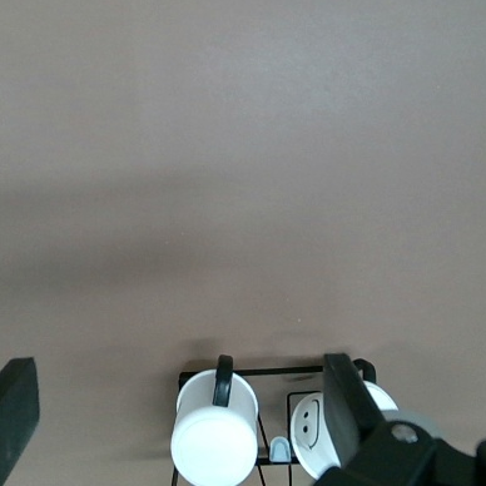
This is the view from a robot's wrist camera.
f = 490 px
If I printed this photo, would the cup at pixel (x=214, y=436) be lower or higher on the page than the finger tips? lower
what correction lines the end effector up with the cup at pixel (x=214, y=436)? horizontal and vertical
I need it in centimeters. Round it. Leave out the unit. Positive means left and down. -1, 22
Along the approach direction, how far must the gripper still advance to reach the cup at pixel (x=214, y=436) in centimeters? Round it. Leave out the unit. 28
